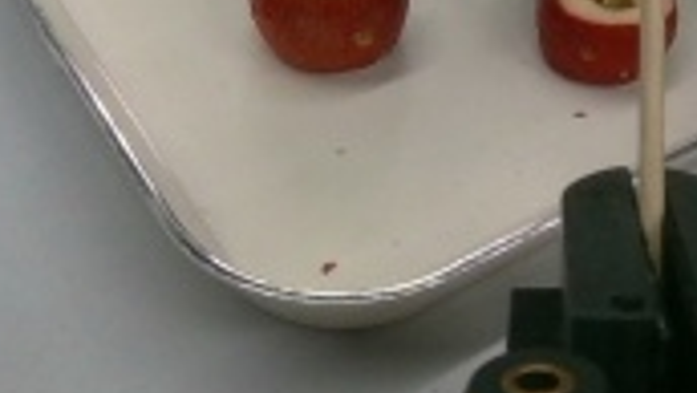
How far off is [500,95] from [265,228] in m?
0.056

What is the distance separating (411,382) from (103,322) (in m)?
0.049

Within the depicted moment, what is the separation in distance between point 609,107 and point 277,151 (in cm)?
6.8

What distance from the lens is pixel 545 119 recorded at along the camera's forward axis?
0.573 feet

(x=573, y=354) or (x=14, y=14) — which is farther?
(x=14, y=14)

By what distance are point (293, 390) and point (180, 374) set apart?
17 millimetres

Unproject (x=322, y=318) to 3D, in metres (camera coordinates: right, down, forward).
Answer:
(-0.003, 0.018, 0.134)

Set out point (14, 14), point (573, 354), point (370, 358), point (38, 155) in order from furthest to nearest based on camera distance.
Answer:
point (14, 14), point (38, 155), point (370, 358), point (573, 354)

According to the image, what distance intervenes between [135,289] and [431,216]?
5.0cm

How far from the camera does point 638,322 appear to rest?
0.071 m

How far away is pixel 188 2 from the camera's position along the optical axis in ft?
0.647

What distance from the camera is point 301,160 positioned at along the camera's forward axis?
16.8cm

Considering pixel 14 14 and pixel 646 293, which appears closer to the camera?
pixel 646 293

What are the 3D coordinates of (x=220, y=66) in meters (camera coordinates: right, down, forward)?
(-0.024, -0.026, 0.184)

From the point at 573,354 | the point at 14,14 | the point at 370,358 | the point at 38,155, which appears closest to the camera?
the point at 573,354

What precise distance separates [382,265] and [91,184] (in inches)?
2.12

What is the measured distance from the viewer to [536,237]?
0.137 metres

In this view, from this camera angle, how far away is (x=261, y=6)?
174 mm

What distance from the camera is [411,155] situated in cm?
16.8

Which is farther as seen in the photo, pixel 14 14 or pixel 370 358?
pixel 14 14

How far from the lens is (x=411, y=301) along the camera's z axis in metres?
0.132

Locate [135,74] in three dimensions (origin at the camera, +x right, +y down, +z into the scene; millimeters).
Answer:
(-39, -23, 183)

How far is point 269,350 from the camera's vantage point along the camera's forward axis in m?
0.145
